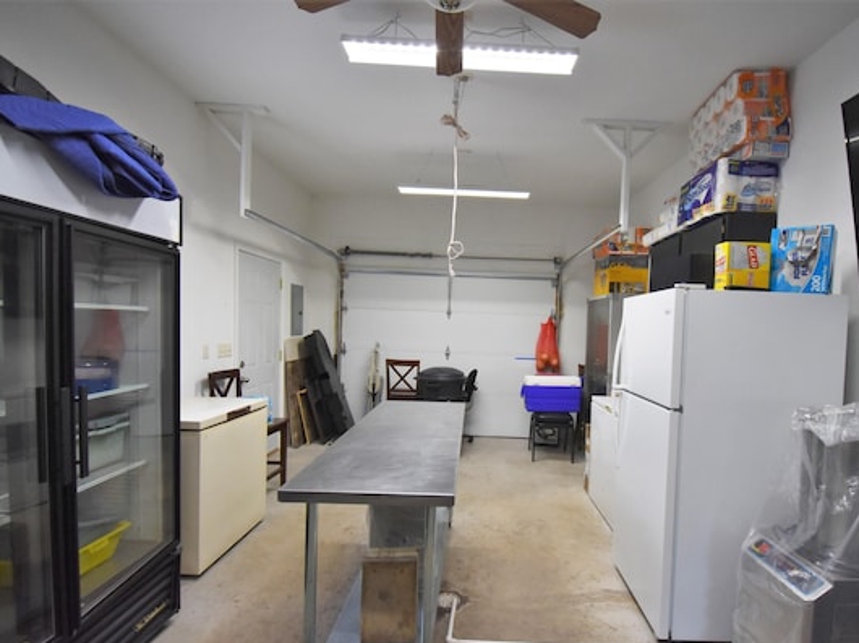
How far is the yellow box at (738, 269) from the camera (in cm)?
204.5
